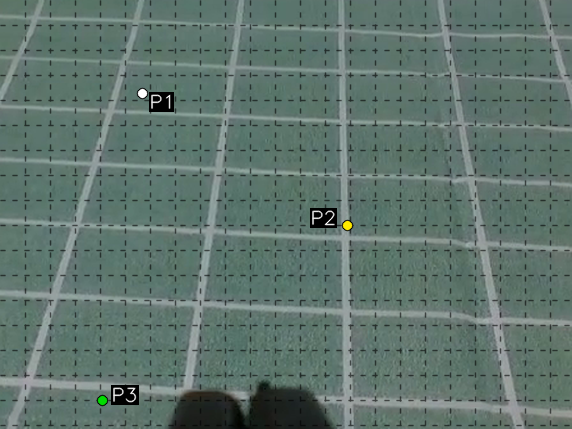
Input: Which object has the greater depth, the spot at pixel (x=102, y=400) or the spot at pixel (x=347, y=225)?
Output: the spot at pixel (x=347, y=225)
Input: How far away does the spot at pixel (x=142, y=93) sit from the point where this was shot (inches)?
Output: about 17 inches
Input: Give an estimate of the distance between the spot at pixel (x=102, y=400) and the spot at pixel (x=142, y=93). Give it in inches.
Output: about 6 inches
